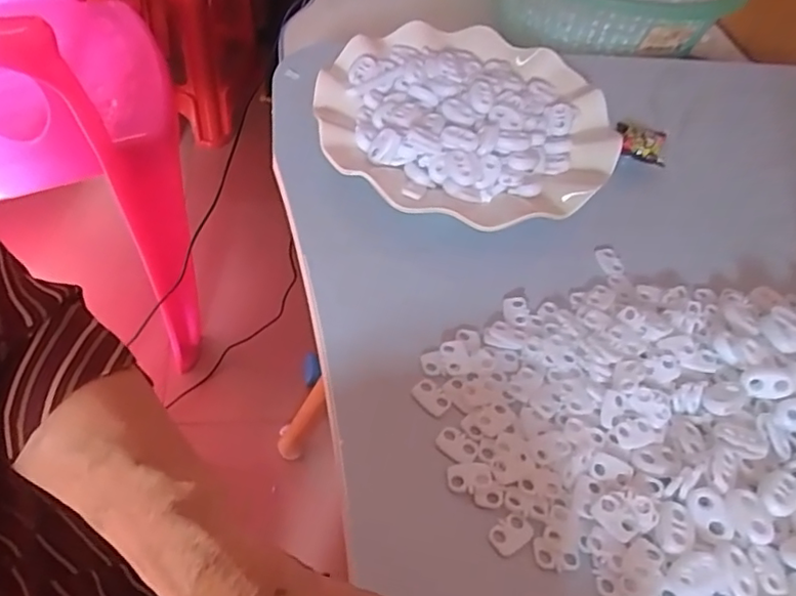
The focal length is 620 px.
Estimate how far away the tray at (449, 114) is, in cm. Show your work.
Edge pixels: (315, 88), (618, 161)
True size ≈ 18.7 cm
Size in pixels = √((618 - 315)² + (161 - 88)²) = 312 px
Depth = focal length · true size / size in pixels = 620 · 18.7 / 312 = 37.2 cm
